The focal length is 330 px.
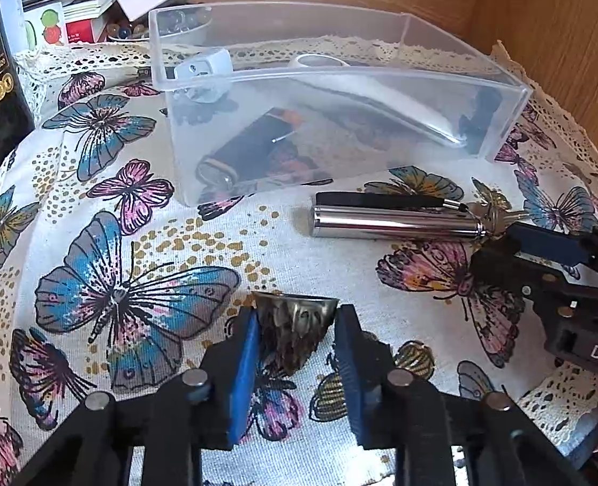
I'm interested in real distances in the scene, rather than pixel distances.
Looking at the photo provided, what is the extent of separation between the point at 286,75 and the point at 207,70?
0.120 meters

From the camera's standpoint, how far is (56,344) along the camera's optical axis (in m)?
0.108

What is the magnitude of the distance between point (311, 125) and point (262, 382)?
0.388ft

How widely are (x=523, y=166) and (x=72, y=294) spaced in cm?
35.0

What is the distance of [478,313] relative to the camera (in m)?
0.150

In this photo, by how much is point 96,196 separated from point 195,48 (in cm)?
17.4

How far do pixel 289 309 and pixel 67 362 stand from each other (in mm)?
97

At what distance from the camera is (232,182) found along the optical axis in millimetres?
165

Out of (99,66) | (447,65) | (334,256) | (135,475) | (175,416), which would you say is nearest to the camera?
(175,416)

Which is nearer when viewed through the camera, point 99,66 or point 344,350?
point 344,350

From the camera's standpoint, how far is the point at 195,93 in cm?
11.4

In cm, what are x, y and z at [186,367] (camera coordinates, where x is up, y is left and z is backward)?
(-4.9, 4.4, -11.8)

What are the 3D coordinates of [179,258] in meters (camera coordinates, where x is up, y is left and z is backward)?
(-0.007, 0.055, -0.146)

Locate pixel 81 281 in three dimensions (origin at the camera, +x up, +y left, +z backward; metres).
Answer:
(-0.019, 0.102, -0.129)

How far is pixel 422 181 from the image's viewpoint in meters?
0.206

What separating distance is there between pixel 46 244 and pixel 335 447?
165mm

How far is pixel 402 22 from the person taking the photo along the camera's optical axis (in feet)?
0.901

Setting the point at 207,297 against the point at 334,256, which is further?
the point at 334,256

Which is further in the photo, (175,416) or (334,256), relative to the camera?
(334,256)

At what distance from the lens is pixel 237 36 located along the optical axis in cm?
25.9

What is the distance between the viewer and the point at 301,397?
0.383ft

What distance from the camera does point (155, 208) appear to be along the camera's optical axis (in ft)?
0.532

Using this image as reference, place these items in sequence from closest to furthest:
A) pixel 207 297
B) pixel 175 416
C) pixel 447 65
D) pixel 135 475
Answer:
pixel 175 416 < pixel 135 475 < pixel 207 297 < pixel 447 65
